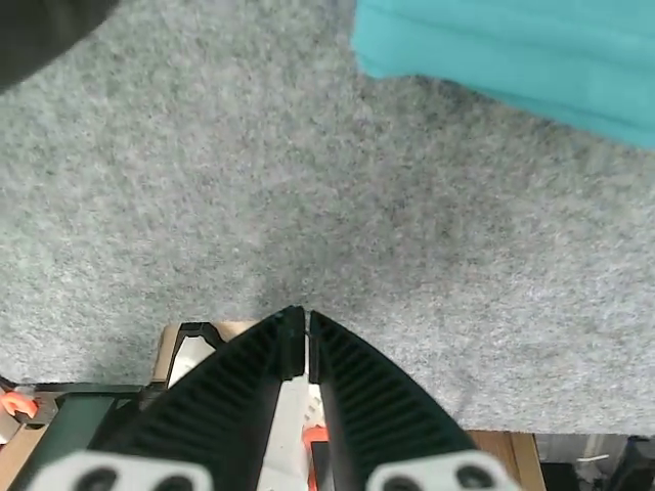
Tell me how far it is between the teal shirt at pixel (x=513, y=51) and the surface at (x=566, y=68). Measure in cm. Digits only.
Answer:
1.3
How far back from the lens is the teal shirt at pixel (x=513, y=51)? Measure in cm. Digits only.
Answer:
10.5
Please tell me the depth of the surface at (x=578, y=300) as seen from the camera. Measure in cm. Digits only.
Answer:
19.9
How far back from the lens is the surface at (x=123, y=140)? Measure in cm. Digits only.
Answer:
17.6
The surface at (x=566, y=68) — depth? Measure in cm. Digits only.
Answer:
10.5
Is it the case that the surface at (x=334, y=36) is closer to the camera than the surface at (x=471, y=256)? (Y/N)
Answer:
Y
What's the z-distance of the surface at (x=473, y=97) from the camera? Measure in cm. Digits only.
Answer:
15.2
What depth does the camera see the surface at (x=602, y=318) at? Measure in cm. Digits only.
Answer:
20.4
